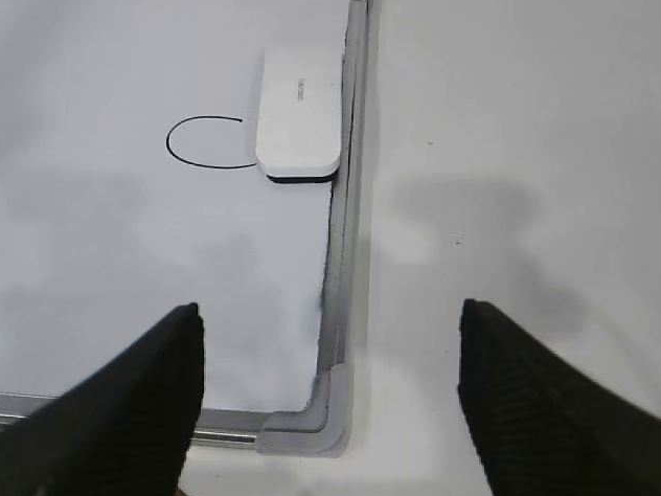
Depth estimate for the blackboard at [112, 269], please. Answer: It's about 34.4 centimetres away.
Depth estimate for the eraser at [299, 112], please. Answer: It's about 37.3 centimetres away.
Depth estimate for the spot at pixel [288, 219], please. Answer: It's about 36.2 centimetres away.
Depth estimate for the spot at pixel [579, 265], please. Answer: It's about 35.2 centimetres away.
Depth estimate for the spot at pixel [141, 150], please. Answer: It's about 39.9 centimetres away.
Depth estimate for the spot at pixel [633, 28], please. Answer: It's about 47.9 centimetres away.
